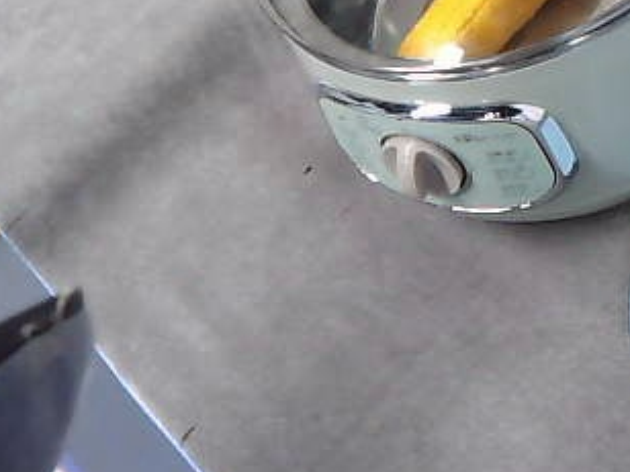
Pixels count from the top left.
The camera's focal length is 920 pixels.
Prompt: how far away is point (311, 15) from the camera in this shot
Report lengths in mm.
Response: 430mm

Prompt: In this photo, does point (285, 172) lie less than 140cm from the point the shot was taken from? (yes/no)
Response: yes

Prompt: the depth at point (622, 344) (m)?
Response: 0.412m

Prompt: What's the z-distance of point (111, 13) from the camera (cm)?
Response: 70.6cm

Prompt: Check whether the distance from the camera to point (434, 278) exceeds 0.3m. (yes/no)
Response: yes

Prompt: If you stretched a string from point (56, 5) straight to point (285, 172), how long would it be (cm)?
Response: 30.3cm

